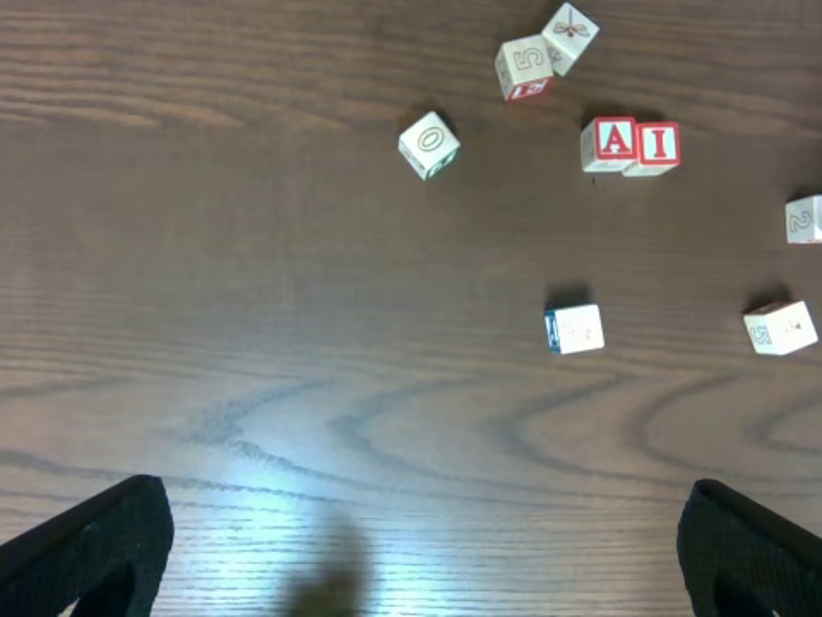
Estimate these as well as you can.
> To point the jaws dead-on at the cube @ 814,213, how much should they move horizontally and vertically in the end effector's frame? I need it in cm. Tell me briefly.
Shift 28.4 centimetres to the right and 4.0 centimetres down.
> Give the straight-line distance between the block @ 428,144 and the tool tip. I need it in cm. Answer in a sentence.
The gap between the jaw tips and the block @ 428,144 is about 31.6 centimetres.
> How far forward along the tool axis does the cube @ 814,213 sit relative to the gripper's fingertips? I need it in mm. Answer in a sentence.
Moving straight along its axis, the tool tip reaches the level of the cube @ 814,213 after 317 millimetres.
